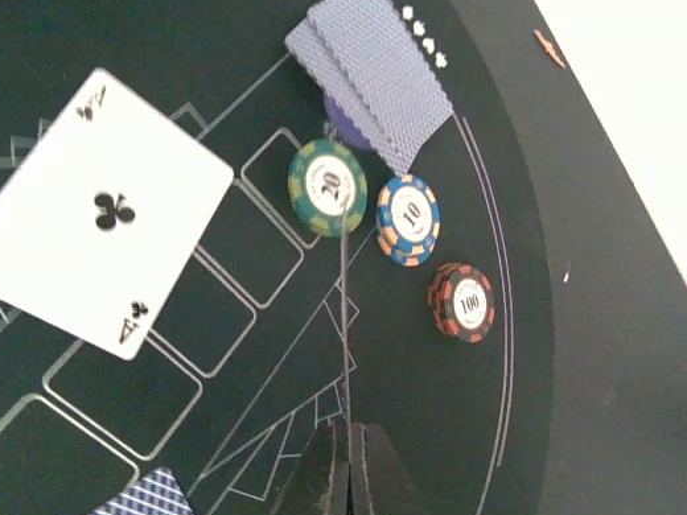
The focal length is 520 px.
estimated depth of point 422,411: 25.8 cm
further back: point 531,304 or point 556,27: Point 556,27
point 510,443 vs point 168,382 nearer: Point 168,382
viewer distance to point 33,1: 17.4 cm
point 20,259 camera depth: 16.1 cm
